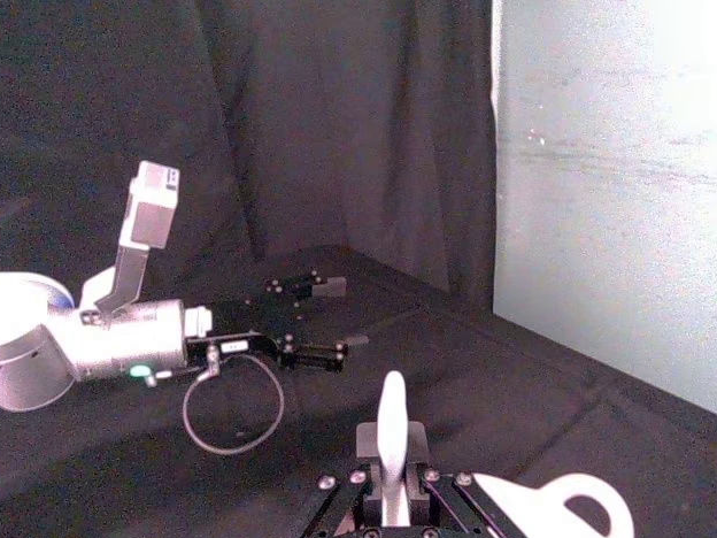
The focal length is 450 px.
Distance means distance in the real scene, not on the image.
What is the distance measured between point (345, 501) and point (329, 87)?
0.784 meters

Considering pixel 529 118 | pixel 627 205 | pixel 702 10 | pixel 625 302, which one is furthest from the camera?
pixel 529 118

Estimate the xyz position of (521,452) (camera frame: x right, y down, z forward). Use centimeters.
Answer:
(14.1, 15.9, 39.1)

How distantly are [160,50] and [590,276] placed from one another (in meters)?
0.801

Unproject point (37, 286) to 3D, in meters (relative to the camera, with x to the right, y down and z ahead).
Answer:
(-0.247, 0.014, 0.345)

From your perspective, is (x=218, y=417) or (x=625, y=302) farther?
(x=625, y=302)

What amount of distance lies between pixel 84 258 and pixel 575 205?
0.833 m

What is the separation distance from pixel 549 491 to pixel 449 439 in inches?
5.44

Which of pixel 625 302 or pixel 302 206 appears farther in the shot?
pixel 302 206

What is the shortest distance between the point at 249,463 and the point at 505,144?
73.4cm

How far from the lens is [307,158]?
84.4cm

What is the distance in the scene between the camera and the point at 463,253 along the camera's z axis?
95.0 cm

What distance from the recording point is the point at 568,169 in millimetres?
781

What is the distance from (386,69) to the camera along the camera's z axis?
810 millimetres

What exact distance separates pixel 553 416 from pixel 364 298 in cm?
33.3

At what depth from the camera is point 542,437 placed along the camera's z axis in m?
0.403

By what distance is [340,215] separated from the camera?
924mm

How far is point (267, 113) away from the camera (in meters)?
0.783

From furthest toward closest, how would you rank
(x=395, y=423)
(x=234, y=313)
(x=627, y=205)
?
(x=627, y=205)
(x=234, y=313)
(x=395, y=423)

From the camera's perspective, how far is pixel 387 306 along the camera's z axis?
662 millimetres

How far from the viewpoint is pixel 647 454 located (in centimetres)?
37.5

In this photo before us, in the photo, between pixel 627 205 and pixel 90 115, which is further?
pixel 627 205

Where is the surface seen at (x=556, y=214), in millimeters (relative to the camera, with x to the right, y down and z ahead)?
(362, -100, 824)
